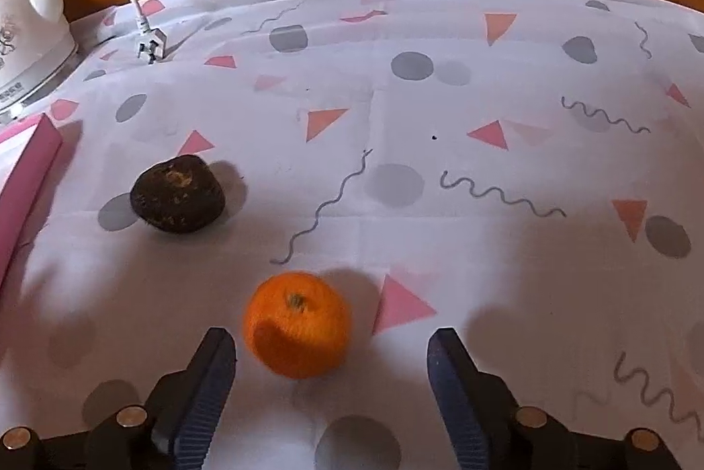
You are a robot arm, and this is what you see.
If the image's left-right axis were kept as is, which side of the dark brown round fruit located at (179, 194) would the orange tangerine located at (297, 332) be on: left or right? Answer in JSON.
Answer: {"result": "right"}
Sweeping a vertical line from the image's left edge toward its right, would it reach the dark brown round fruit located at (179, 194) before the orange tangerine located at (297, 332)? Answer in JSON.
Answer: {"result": "yes"}
